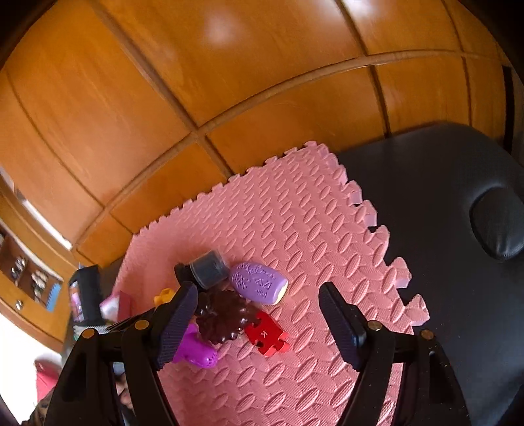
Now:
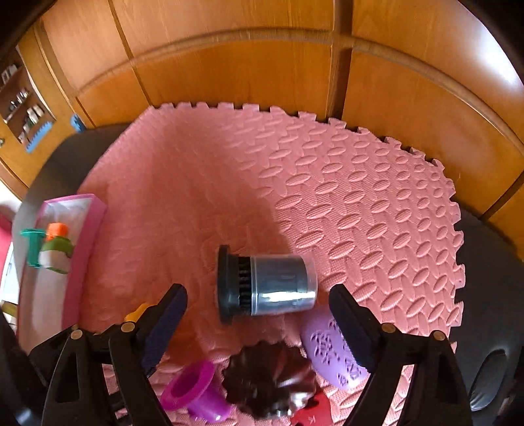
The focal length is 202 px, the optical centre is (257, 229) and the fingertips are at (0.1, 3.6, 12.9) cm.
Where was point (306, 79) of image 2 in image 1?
[201, 167]
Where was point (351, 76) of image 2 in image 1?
[218, 147]
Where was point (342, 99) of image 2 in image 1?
[225, 163]
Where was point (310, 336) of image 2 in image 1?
[232, 280]
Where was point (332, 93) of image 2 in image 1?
[219, 163]
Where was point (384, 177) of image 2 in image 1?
[265, 185]
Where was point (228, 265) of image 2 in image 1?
[179, 272]
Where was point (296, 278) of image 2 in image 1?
[211, 259]
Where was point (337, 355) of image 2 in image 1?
[248, 279]
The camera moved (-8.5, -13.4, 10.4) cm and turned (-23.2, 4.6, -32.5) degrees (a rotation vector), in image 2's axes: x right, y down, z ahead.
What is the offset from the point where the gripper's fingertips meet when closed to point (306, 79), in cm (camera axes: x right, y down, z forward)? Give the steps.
Same point in image 1: (201, 167)
Lens distortion: too large to triangulate
Depth by eye ≈ 21.7 cm
Right of the camera ≈ 6.7 cm
Down from the camera ≈ -20.7 cm
From the fingertips = (right, down, depth) - fingertips = (6.7, -20.7, 21.7) - (0.1, 3.6, 12.9) = (6.6, -24.3, 8.8) cm
Between the fingers? no
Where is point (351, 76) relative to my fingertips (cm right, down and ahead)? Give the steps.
Same point in image 1: (218, 147)
Lens distortion: too large to triangulate
Depth by eye ≈ 18.4 cm
Right of the camera ≈ 12.2 cm
Down from the camera ≈ -19.7 cm
From the fingertips = (right, down, depth) - fingertips = (12.2, -19.7, 18.4) - (0.1, 3.6, 12.9) = (12.1, -23.3, 5.5) cm
Between the fingers? no
